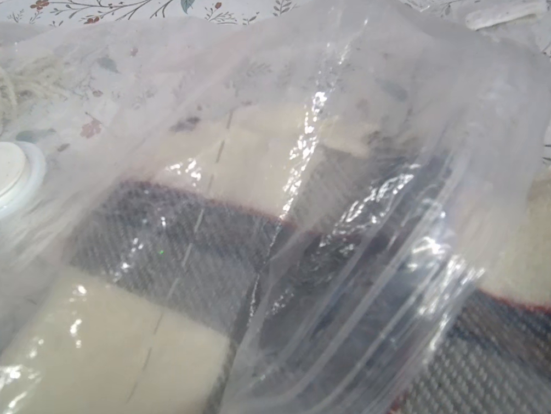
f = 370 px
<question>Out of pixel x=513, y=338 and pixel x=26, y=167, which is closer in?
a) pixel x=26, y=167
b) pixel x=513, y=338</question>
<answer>b) pixel x=513, y=338</answer>
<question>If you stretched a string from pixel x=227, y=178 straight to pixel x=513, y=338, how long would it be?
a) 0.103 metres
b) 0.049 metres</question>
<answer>a) 0.103 metres</answer>
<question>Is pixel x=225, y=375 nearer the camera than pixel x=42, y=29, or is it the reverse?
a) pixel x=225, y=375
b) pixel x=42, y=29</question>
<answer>a) pixel x=225, y=375</answer>
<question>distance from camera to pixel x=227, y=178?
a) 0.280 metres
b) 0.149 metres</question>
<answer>b) 0.149 metres</answer>
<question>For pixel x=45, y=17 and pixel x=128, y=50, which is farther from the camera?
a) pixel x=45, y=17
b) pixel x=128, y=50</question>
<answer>a) pixel x=45, y=17</answer>
